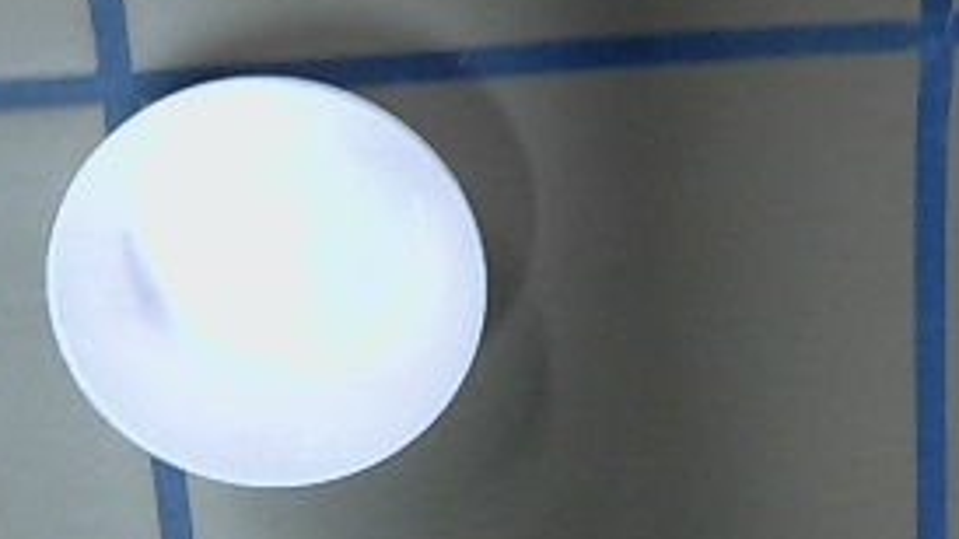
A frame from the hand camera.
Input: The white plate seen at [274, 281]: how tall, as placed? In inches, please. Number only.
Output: 1.5
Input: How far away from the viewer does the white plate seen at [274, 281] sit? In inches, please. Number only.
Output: 19.0
